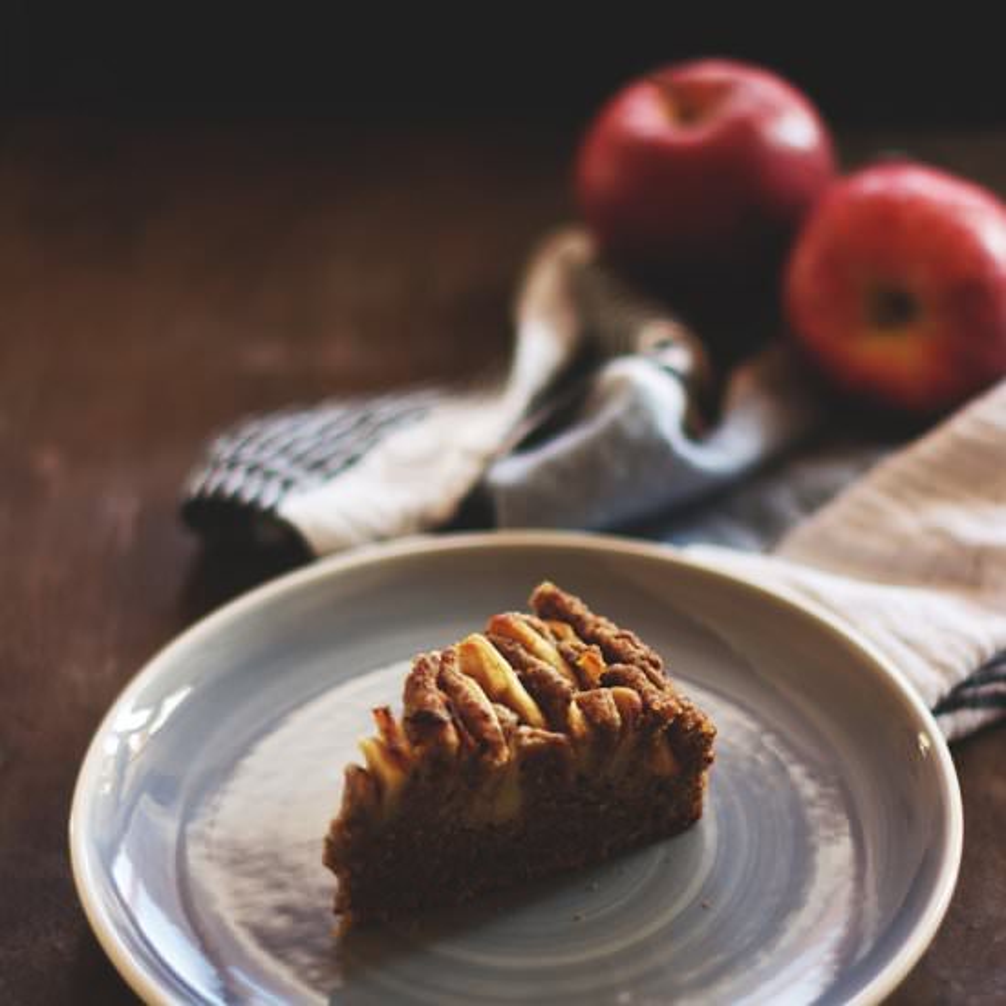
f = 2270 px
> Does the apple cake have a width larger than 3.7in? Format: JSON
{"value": false}
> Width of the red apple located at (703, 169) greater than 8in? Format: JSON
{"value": false}
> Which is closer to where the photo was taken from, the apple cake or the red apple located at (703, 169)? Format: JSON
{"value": "apple cake"}
